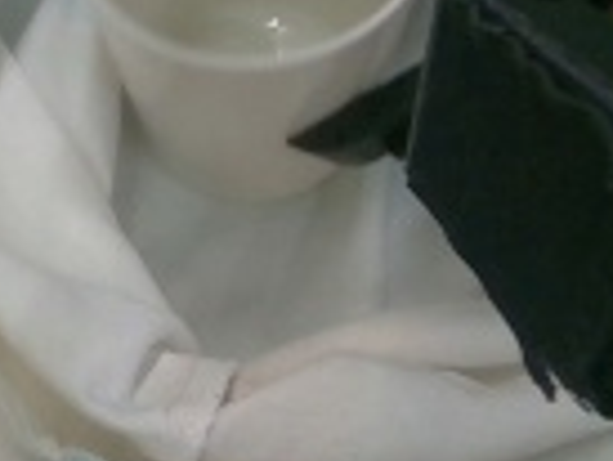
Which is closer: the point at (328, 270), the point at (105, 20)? The point at (105, 20)
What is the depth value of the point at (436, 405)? 0.203 meters
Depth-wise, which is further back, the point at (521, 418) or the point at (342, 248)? The point at (342, 248)
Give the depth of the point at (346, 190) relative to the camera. 0.281 meters
